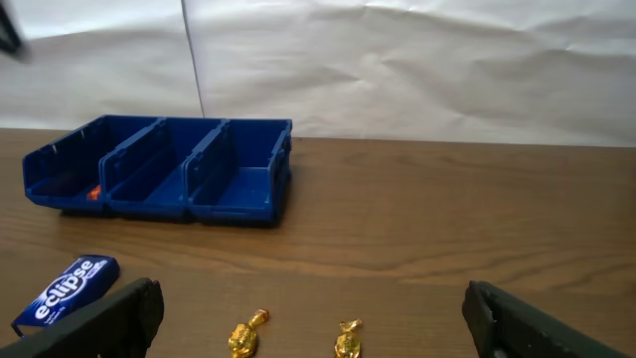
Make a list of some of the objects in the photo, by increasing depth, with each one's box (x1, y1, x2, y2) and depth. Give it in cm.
- gold wrapped candy: [229, 309, 269, 358]; 25.0 cm
- blue eclipse gum pack: [11, 255, 120, 337]; 28.5 cm
- blue plastic bin: [23, 115, 292, 222]; 39.0 cm

